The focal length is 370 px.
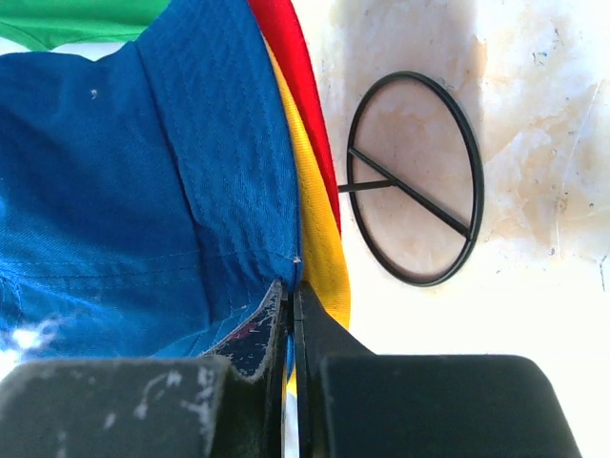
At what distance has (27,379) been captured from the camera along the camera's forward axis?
32 millimetres

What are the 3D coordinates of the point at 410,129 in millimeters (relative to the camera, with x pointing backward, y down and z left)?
(-241, -66, -68)

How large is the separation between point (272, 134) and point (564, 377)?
174mm

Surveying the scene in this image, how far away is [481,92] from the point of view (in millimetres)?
185

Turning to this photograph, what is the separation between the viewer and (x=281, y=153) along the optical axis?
136 mm

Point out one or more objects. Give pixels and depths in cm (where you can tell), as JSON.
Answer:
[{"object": "red hat", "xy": [291, 57], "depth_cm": 12.9}, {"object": "blue hat", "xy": [124, 172]}, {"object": "yellow hat", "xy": [319, 248], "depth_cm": 13.6}]

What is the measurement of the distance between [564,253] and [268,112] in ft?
0.461

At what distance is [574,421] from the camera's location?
6.85 inches

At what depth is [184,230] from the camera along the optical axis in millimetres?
180

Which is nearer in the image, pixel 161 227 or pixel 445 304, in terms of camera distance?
pixel 161 227

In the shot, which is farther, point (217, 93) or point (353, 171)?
point (353, 171)

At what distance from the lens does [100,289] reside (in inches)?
6.91

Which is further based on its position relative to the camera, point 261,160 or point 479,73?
point 479,73

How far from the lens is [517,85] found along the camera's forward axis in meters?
0.167

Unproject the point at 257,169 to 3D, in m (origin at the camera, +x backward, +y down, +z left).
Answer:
(-0.148, -0.025, 0.019)

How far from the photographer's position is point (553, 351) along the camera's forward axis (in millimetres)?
177

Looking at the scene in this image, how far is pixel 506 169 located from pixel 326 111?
200 millimetres
